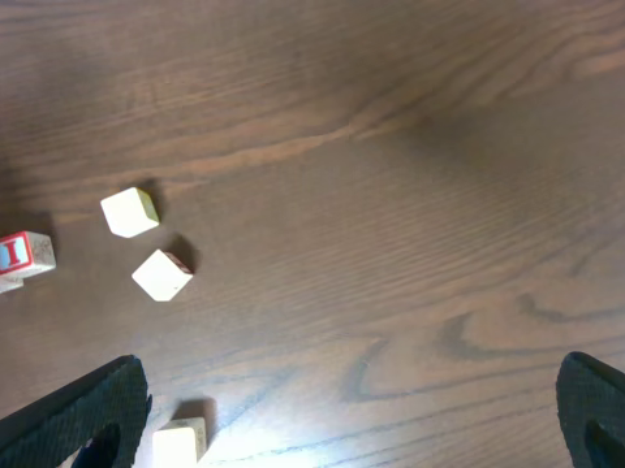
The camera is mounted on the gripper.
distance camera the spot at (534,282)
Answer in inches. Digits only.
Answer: 14.3
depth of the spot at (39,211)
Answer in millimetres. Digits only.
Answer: 395
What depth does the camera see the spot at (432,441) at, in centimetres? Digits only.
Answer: 34.8
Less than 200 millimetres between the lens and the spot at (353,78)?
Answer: no
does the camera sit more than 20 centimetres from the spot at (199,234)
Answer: yes
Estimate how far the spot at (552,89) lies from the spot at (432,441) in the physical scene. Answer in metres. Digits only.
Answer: 0.345
